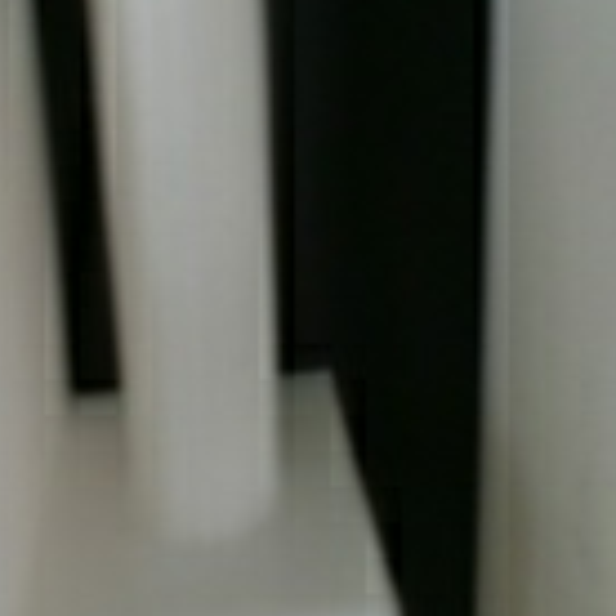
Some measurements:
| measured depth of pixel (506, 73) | 8.2 centimeters |
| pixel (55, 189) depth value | 7.4 centimeters |
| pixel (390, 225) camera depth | 8.4 centimeters |
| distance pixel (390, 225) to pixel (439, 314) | 0.9 centimeters |
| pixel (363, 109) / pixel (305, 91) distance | 0.7 centimeters |
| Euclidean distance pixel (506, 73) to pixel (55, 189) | 5.0 centimeters |
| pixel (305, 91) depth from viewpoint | 8.0 centimeters |
